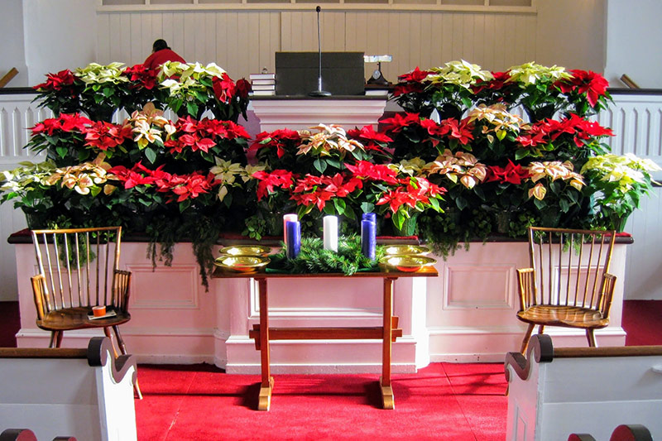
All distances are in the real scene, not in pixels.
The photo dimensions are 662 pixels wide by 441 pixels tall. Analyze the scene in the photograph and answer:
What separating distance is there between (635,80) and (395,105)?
2706 millimetres

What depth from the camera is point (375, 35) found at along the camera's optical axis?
7285 mm

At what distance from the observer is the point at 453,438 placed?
2.51 m

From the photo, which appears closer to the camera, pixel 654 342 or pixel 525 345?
pixel 525 345

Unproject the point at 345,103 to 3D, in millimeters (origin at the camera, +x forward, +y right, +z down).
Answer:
(3197, 84, -683)

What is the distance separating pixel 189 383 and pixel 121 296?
24.4 inches

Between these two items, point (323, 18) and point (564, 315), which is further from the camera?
point (323, 18)

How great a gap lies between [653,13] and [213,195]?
4.97 meters

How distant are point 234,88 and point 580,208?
215 centimetres

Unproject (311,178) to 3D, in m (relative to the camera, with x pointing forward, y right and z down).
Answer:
(2.88, -0.10, -0.22)

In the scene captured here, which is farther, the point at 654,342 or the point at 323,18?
the point at 323,18

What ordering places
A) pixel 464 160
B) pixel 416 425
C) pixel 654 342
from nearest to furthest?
pixel 416 425 < pixel 464 160 < pixel 654 342

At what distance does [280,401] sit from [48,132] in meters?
1.96

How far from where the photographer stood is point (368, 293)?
3162 mm

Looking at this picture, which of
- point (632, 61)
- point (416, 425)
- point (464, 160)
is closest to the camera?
point (416, 425)

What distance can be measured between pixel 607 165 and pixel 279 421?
88.9 inches

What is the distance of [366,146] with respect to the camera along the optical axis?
311 centimetres

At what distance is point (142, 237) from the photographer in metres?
3.23

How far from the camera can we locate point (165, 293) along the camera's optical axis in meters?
3.31

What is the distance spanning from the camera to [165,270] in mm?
3279

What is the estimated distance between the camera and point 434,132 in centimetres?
312

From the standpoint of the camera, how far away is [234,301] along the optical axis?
3.16m

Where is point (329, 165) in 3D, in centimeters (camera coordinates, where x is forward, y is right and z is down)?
(307, -1, -30)
